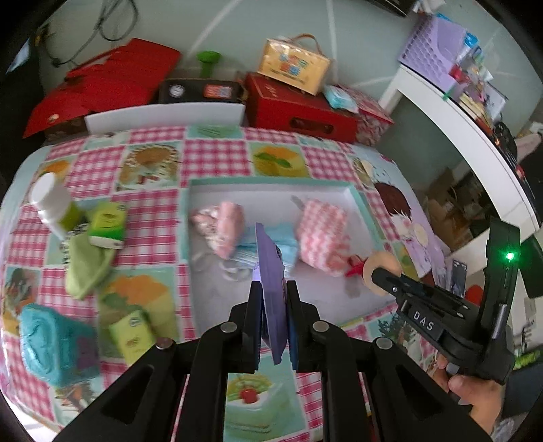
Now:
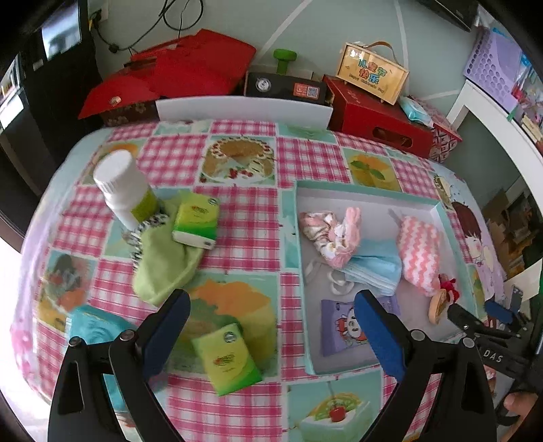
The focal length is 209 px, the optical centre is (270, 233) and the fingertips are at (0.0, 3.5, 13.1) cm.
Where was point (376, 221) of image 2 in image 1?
[277, 208]
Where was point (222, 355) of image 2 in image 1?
[130, 338]
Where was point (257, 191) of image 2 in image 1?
[161, 193]
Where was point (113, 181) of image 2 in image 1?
[44, 199]
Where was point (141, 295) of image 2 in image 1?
[71, 294]
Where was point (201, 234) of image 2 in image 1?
[111, 237]
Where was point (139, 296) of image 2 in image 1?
[71, 295]
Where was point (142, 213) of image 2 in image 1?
[67, 224]
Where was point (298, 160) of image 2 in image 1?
[202, 160]
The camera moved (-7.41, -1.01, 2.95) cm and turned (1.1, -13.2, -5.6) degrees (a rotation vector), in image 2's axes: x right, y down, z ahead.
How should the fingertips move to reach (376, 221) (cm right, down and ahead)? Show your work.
In image 1: (277, 208)
Lens distortion: too large to triangulate
Estimated depth ≈ 28.3 cm
Right of the camera ≈ 15.7 cm
Down from the camera ≈ -1.9 cm
Offset = (right, down, depth) − fingertips = (15.7, -1.9, 28.3) − (0.0, 3.5, 13.1) = (15.7, -5.4, 15.2) cm
If I closed now, would that point be between the fingertips? no
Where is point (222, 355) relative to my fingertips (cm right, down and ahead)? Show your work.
In image 1: (130, 338)
Lens distortion: too large to triangulate
Estimated depth ≈ 16.4 cm
Right of the camera ≈ -4.4 cm
Down from the camera ≈ 11.1 cm
Offset = (right, down, depth) − fingertips = (-4.4, 11.1, 16.4) − (0.0, 3.5, 13.1) = (-4.4, 7.6, 3.3) cm
If I closed now, would that point be between the fingertips? no
